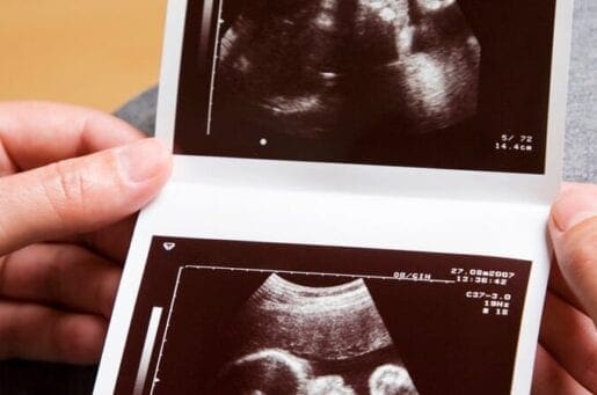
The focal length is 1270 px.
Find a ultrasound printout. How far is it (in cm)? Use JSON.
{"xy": [321, 321], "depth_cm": 32.7}
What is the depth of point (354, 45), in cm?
34.4
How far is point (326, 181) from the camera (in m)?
0.34
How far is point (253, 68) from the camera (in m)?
0.34
